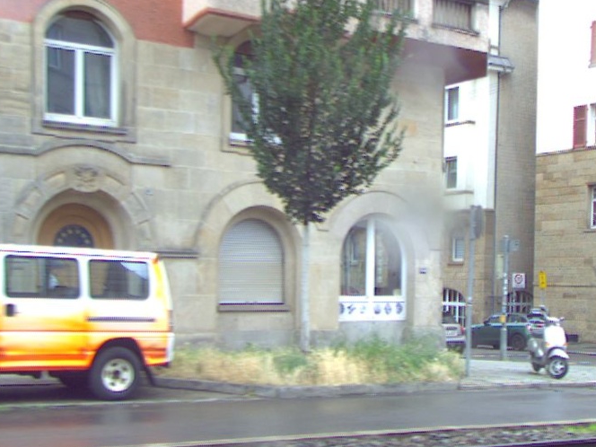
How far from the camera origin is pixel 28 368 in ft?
37.5

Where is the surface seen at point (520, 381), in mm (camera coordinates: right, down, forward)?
(3791, 2623, 15179)

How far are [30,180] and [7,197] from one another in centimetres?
50

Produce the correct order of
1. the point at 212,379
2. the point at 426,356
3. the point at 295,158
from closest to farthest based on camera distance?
the point at 212,379 → the point at 295,158 → the point at 426,356

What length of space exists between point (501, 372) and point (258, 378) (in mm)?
5144

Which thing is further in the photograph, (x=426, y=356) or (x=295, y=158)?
(x=426, y=356)

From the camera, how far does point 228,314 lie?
1820 centimetres

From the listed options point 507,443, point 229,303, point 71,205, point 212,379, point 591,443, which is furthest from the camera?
point 229,303

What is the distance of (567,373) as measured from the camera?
16.3 m

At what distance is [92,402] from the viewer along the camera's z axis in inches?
431

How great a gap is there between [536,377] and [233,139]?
24.1ft

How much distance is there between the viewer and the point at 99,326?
11.4 m

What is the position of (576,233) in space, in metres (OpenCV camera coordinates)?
(11.54, 0.47, 37.54)

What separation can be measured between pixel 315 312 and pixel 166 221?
3987 millimetres

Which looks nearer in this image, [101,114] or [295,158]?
[295,158]

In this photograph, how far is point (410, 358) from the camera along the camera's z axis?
14880 mm

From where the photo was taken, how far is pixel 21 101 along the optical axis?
15684mm

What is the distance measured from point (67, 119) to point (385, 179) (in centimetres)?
747

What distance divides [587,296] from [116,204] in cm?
2553

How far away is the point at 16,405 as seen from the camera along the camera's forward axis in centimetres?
1054

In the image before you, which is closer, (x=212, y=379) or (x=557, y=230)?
(x=212, y=379)

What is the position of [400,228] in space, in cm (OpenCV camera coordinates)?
(235, 14, 2064)

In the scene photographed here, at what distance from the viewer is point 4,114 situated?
15.5 metres
